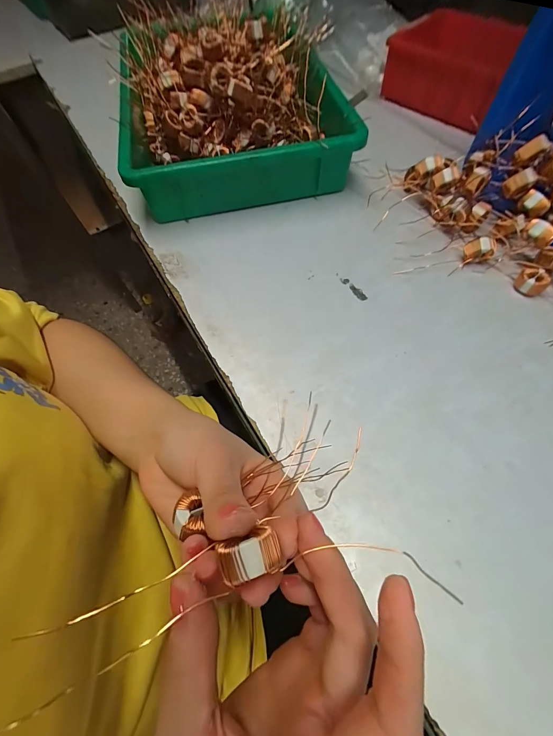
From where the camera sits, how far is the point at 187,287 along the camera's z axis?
0.304 meters

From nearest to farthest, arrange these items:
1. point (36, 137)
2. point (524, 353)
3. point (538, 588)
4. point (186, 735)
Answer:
point (186, 735)
point (538, 588)
point (524, 353)
point (36, 137)

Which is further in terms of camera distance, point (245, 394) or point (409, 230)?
point (409, 230)

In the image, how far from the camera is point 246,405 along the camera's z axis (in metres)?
0.242

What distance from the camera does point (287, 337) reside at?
0.272 meters

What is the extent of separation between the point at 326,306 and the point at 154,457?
0.625 ft

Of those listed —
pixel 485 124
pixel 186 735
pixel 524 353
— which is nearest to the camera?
pixel 186 735

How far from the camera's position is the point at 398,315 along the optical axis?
276 mm

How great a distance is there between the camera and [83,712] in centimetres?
14.6

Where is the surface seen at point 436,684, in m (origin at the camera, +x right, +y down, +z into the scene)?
(0.087, 0.172, 0.159)

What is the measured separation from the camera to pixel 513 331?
0.262m

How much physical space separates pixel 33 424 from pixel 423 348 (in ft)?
0.941

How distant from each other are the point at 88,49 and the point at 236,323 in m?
0.701

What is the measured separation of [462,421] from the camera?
0.227m

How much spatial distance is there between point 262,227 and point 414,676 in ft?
1.198

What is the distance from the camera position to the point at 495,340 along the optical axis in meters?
0.261

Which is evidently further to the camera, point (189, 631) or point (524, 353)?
point (524, 353)

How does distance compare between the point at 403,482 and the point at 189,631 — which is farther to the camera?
the point at 403,482

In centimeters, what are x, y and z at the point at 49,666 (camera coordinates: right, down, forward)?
(-10.8, 14.2, 14.1)

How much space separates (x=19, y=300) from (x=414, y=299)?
0.350m

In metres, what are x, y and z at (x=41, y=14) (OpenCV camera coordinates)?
(-0.515, -0.774, 0.694)

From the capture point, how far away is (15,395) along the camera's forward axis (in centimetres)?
18.5

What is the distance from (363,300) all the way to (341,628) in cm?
24.3
